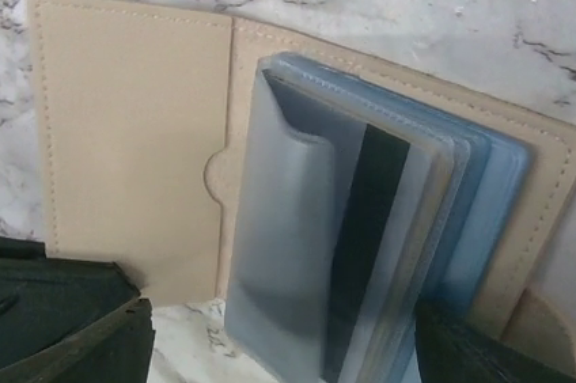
Which way to the tan wallet from the tool tip, left or right?
left
Tool tip moves 8cm along its heading. Still short of the tan wallet afterwards?
no
